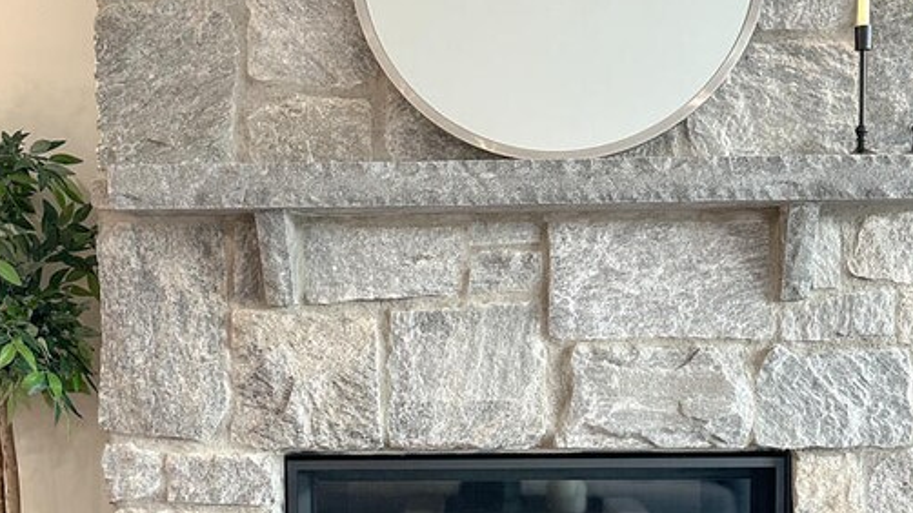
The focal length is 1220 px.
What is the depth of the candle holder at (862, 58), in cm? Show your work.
Edge pixels: (862, 23), (862, 154)
True size ≈ 23.3 cm
Apparent size = 154 - 23 = 131 px
Distance from the camera = focal length · true size / apparent size = 1220 · 23.3 / 131 = 217.0 cm
